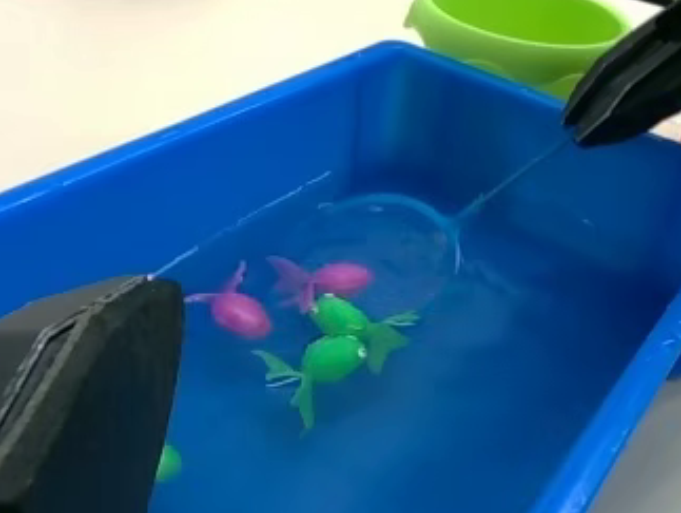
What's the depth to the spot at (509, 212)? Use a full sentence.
In this image, the depth of the spot at (509, 212) is roughly 40.2 cm.

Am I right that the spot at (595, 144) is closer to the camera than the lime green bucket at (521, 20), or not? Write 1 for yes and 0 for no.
1

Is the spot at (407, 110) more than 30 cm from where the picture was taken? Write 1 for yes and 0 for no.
1

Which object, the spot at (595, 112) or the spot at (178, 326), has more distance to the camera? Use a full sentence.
Measured from the camera, the farther of the spot at (595, 112) and the spot at (178, 326) is the spot at (595, 112).

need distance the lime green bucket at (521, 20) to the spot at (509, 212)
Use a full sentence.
The straight-line distance between the lime green bucket at (521, 20) and the spot at (509, 212) is 14.5 cm.

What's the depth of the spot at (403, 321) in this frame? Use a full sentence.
Seen from the camera, the spot at (403, 321) lies at a depth of 35.2 cm.

